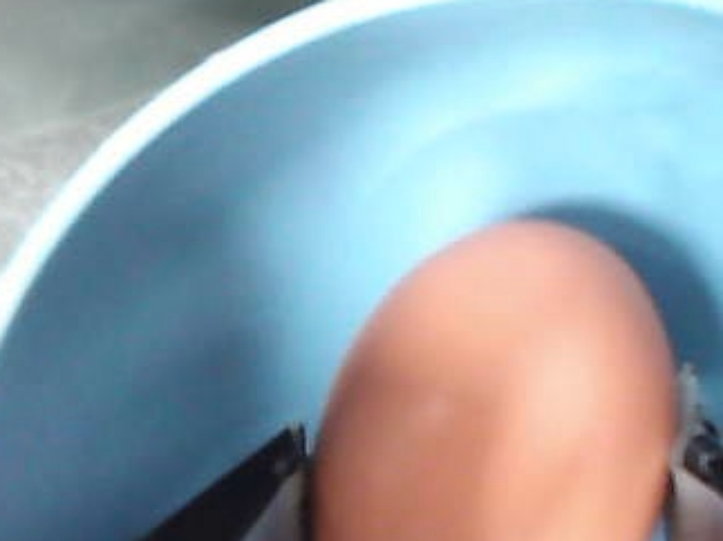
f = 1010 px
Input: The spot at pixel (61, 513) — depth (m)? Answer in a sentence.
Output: The spot at pixel (61, 513) is at a depth of 0.123 m.
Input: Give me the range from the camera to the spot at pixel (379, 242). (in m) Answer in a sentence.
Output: From the viewpoint of this photo, the spot at pixel (379, 242) is 0.134 m away.
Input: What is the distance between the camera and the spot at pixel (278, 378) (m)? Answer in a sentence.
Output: The estimated depth of the spot at pixel (278, 378) from the camera is 0.142 m.
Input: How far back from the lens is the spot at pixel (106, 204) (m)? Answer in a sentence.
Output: Measured from the camera, the spot at pixel (106, 204) is 0.105 m away.
